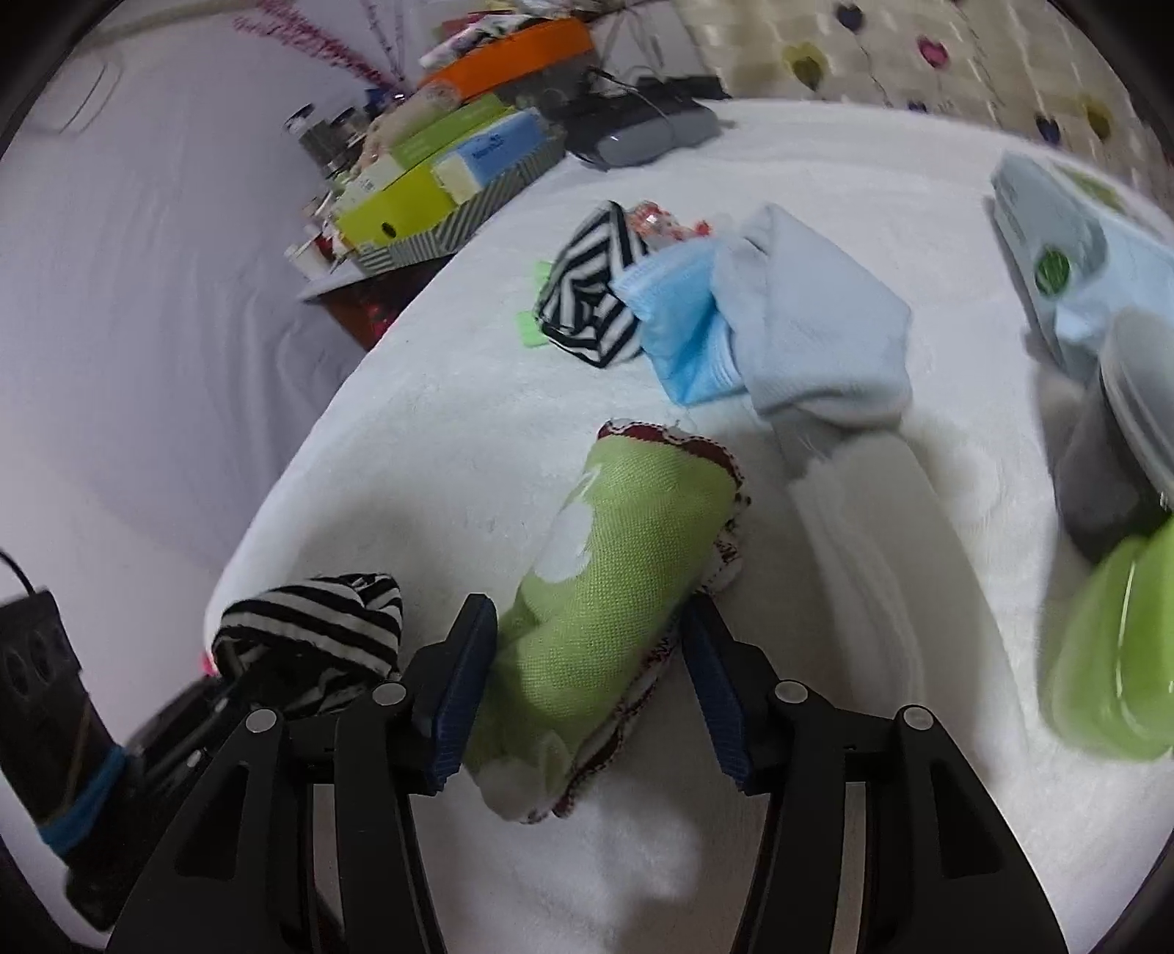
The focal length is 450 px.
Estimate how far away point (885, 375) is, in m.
0.10
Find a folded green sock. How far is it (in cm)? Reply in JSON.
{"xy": [610, 588], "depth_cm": 10.0}
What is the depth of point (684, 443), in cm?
11.5
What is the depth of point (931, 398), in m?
0.12
